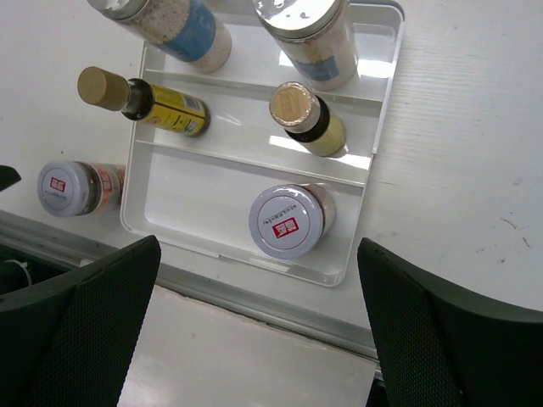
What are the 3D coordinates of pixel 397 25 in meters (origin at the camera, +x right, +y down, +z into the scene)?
(0.115, -0.168, 0.300)

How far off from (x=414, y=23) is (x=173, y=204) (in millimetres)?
327

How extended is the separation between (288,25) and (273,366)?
1.141 ft

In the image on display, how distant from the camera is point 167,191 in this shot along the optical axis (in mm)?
412

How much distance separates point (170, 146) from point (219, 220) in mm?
107

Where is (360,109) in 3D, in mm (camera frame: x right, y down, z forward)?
(90, -100, 336)

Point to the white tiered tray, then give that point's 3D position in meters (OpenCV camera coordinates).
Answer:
(224, 188), at (-0.055, -0.023, 0.389)

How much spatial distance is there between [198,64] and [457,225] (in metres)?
0.31

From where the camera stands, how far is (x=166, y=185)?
0.41 metres

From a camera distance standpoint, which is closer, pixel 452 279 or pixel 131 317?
pixel 131 317

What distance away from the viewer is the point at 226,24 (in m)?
0.37

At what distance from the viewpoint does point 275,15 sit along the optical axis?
0.20 meters

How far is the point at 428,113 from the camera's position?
1.056 ft

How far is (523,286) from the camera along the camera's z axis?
0.31m

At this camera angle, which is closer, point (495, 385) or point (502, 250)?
point (495, 385)

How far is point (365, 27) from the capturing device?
0.33 metres

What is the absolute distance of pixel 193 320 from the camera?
0.41 m

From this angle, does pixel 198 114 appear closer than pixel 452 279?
No
